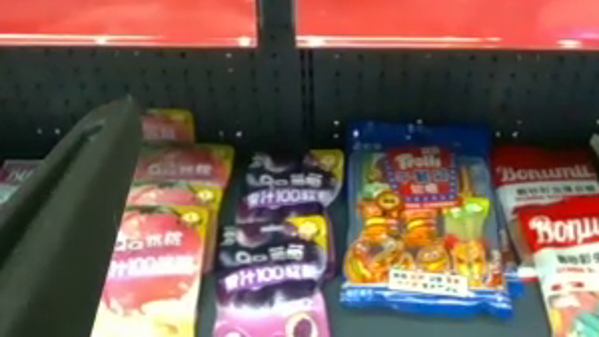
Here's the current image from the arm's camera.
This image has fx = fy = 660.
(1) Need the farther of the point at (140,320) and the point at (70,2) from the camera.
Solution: The point at (140,320), I'd say.
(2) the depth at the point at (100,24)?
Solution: 30.3 cm or so.
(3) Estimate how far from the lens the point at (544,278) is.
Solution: Approximately 61.8 cm.
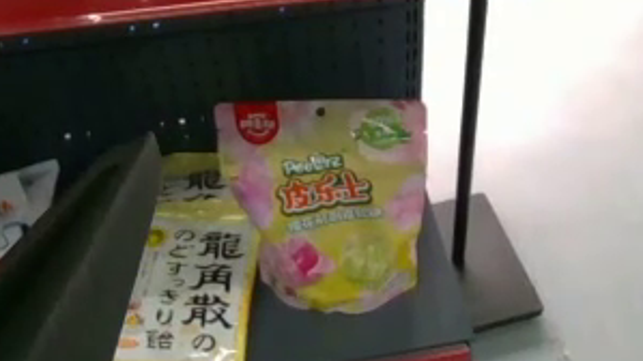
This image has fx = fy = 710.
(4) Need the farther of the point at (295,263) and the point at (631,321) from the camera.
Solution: The point at (631,321), I'd say.
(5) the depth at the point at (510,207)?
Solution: 143.8 cm or so.
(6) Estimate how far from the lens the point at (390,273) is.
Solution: Approximately 64.6 cm.
